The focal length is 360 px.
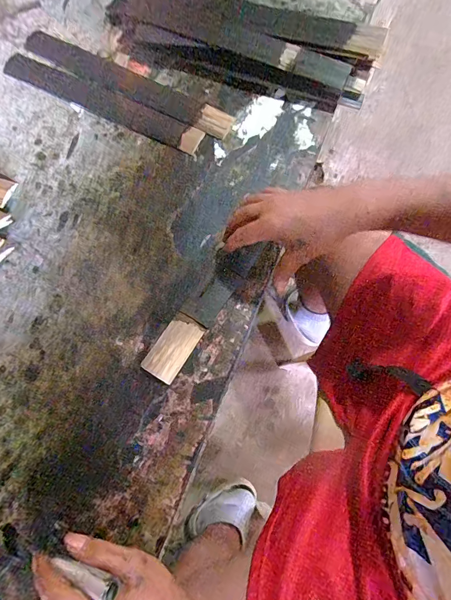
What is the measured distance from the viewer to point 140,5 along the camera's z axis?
1.799 ft

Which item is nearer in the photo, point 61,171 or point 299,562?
point 299,562

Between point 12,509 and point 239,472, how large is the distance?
58.7 cm

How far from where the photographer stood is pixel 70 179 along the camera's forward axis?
1.663ft

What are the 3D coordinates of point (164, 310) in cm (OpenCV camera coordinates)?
(-7.6, 1.3, 44.7)

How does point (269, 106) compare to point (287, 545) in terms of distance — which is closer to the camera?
point (287, 545)

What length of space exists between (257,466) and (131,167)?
742mm

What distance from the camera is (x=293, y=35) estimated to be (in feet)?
1.632

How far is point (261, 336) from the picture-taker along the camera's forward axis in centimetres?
97.5

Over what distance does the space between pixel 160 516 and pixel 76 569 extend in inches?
3.54

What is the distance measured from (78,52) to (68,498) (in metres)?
0.633

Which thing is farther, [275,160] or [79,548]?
[275,160]

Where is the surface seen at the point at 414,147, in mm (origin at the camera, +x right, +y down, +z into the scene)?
(556, -449, 1045)

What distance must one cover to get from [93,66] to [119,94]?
2.82 inches

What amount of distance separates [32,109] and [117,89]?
0.132 meters

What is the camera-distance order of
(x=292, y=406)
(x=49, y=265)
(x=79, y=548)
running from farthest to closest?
(x=292, y=406)
(x=49, y=265)
(x=79, y=548)

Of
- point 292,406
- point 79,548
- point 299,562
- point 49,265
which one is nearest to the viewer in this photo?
point 79,548

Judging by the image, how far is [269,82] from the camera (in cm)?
52.5

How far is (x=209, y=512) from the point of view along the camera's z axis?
76.7 cm

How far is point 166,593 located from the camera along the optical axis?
32.4 centimetres

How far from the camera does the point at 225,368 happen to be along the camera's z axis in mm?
423

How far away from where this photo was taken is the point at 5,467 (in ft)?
1.312

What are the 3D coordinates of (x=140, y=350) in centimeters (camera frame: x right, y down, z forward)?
(-10.4, 6.1, 43.5)
